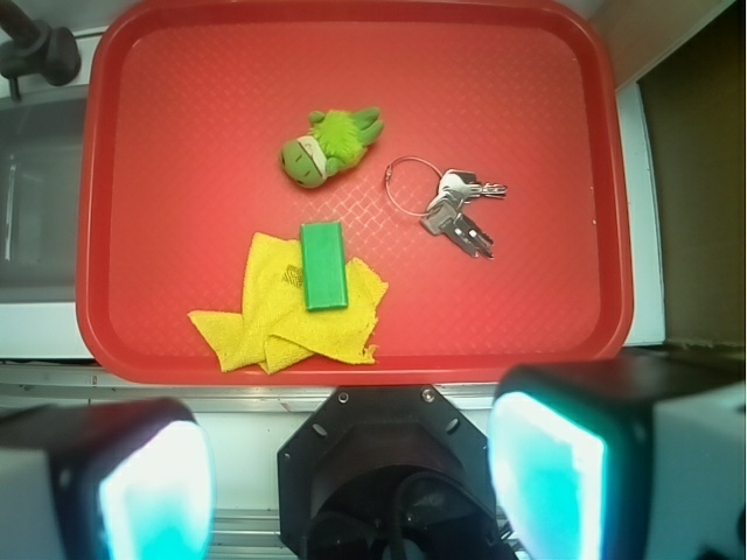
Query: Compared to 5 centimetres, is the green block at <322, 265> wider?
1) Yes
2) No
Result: 2)
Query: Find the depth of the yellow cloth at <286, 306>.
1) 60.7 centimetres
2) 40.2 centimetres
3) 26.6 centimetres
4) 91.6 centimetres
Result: 3)
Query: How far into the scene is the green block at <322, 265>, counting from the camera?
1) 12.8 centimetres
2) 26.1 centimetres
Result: 2)
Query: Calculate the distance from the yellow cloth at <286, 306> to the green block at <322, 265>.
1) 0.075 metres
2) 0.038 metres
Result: 2)
